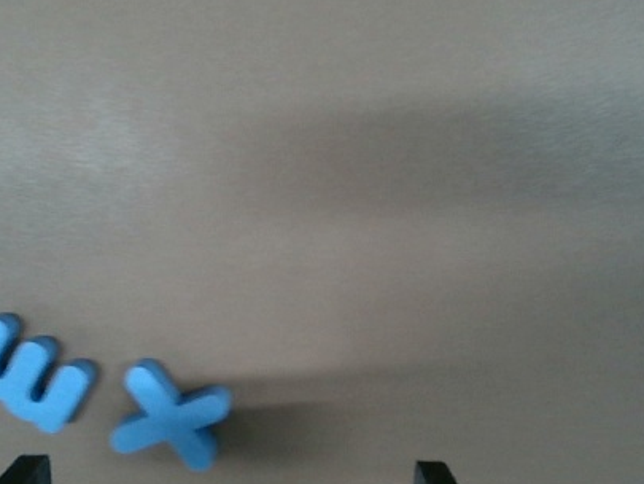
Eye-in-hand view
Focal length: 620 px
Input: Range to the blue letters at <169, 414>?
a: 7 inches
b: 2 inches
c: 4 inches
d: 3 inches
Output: a
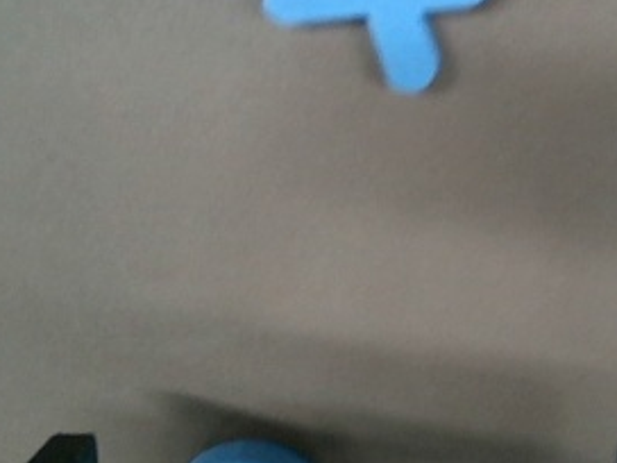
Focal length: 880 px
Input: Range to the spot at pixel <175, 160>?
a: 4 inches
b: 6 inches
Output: b
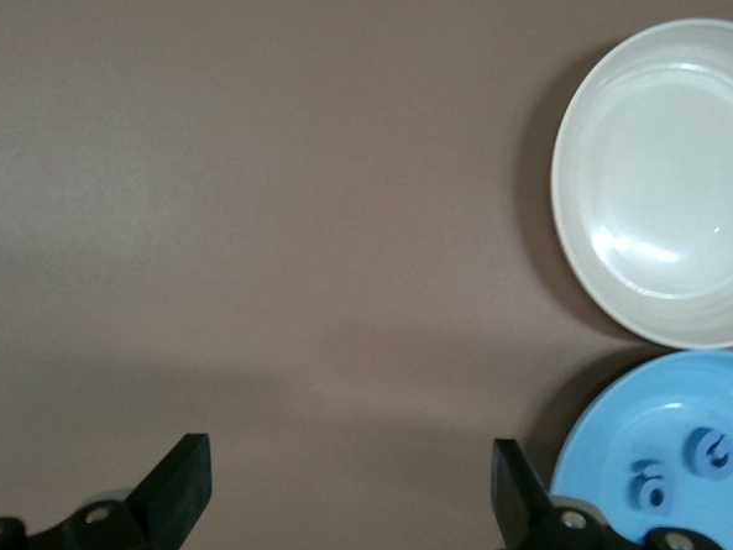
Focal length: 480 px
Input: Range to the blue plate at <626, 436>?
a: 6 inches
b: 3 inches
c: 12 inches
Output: c
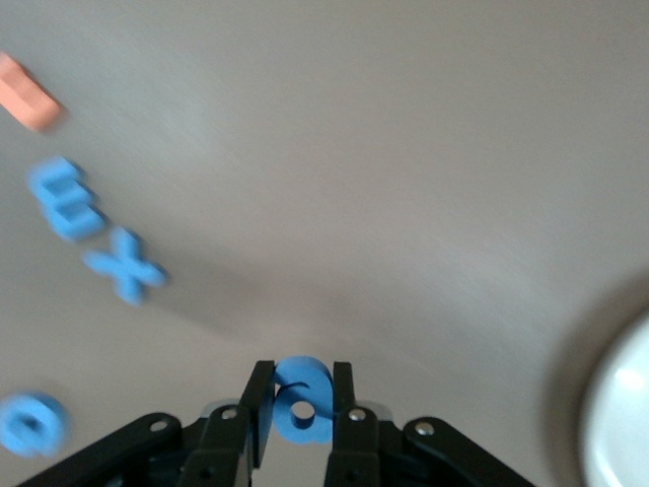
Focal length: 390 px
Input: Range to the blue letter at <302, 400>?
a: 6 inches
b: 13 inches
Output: a
